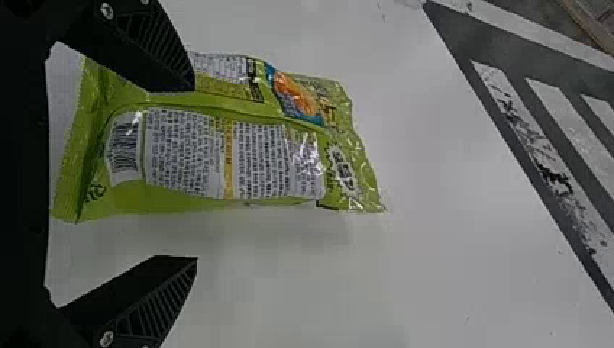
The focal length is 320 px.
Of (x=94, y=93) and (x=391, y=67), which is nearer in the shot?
(x=94, y=93)

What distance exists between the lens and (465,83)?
557 millimetres

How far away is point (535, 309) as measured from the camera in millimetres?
332

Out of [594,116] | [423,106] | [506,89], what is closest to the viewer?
[423,106]

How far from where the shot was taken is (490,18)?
3447mm

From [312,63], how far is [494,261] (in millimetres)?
319

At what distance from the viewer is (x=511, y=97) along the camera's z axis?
2.53 metres

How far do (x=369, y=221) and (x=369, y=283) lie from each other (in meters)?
0.06

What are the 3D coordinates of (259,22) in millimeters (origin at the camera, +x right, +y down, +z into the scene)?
(-67, -195, 406)

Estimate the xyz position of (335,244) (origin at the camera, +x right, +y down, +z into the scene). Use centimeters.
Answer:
(2.0, 6.3, 27.5)

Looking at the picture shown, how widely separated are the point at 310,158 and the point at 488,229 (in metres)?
0.25

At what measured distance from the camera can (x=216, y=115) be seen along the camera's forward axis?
0.748 feet

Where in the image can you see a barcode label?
[123,148]

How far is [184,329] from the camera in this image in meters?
0.20

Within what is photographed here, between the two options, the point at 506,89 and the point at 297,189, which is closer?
the point at 297,189

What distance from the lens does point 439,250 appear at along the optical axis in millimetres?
322

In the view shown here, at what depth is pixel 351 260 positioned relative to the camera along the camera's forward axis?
0.898 feet

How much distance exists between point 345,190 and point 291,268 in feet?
0.25
